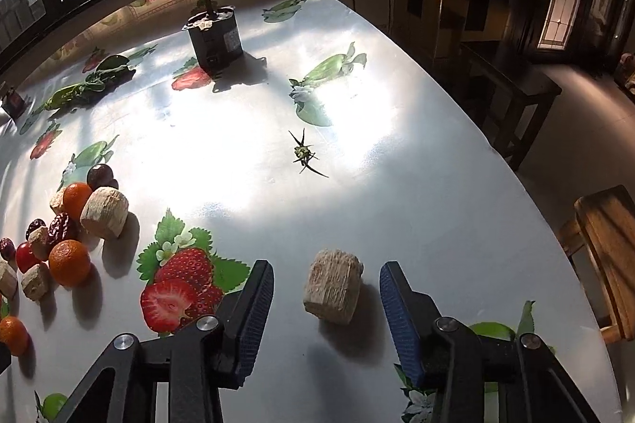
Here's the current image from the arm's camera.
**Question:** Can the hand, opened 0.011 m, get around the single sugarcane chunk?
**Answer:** Nope.

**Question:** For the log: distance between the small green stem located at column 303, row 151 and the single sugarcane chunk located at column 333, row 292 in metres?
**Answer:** 0.11

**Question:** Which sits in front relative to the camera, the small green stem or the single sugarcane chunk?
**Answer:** single sugarcane chunk

